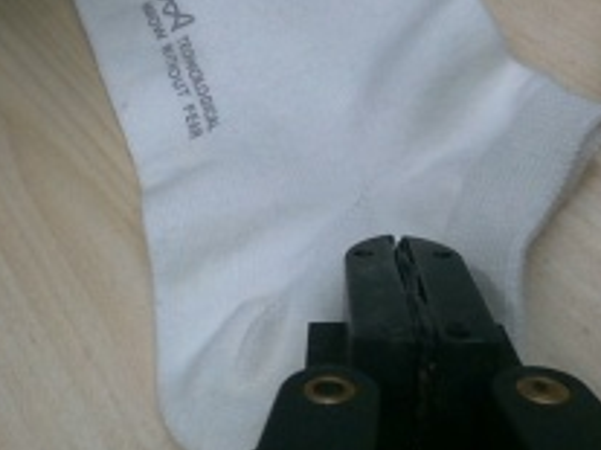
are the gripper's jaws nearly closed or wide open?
nearly closed
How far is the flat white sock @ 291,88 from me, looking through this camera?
~0.128 meters
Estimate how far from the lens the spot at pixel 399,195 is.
~0.102 meters
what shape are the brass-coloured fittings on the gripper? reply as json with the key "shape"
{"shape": "round"}
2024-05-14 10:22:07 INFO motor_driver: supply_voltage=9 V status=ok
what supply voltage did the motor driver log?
the motor driver logged a supply voltage of 9 V.
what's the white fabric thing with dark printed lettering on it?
a sock
